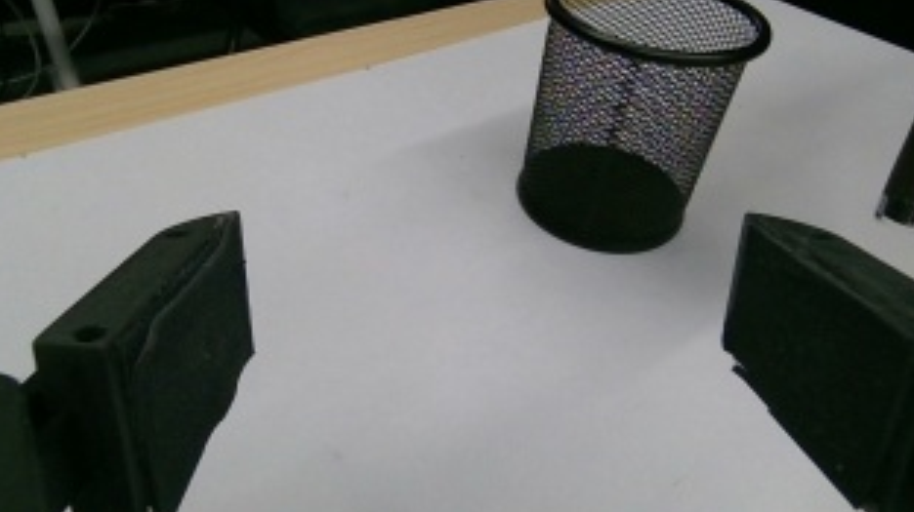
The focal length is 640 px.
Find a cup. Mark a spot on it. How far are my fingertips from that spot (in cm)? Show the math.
Where the fingertips would meet: pixel (504, 260), depth ≈ 11.2 cm
Cup: pixel (593, 177), depth ≈ 27.2 cm
Forward = object depth - fingertip depth = 27.2 - 11.2 = 16.0 cm
Right of the fingertips ≈ 5.2 cm
Down from the fingertips ≈ -3.3 cm
Total distance = sqrt(forward^2 + right^2 + down^2) = sqrt(16.0^2 + 5.2^2 + (-3.3)^2) = 17.1 cm
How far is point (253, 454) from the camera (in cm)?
20.4
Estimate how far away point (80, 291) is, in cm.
25.0
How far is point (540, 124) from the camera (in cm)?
28.2
